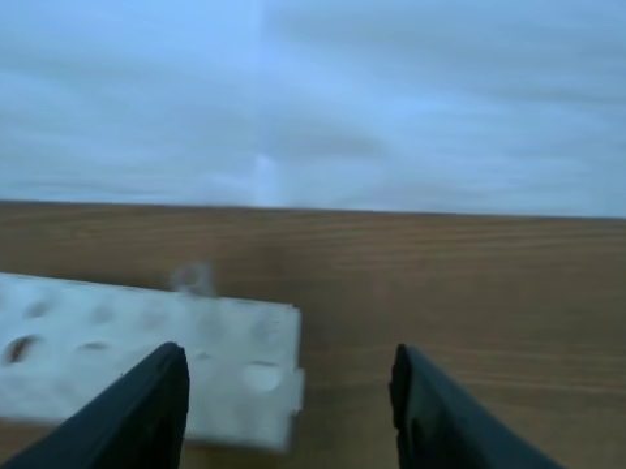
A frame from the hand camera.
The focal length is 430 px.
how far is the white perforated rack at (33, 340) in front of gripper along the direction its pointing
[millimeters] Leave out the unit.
90

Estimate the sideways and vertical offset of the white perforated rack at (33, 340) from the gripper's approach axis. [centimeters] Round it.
left by 13 and down by 7

